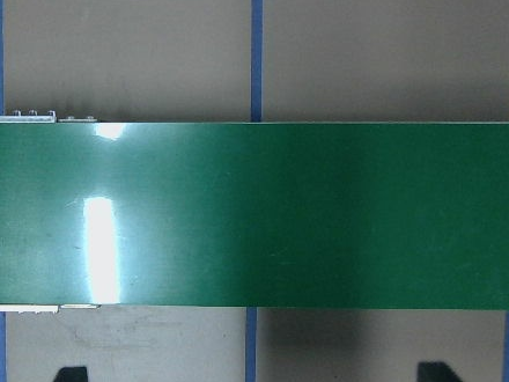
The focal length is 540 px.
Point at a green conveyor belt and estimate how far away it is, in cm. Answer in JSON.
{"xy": [272, 212], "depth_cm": 43.1}
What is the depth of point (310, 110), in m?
0.496
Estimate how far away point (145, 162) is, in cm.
43.2
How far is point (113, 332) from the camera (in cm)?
51.3
